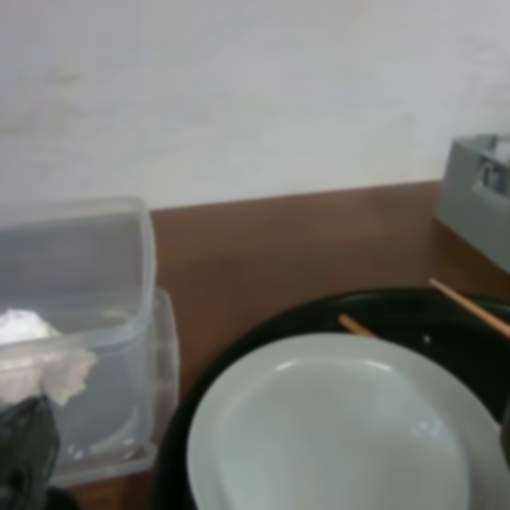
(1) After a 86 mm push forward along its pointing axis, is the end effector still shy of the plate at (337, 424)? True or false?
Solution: True
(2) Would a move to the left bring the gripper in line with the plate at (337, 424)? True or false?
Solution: False
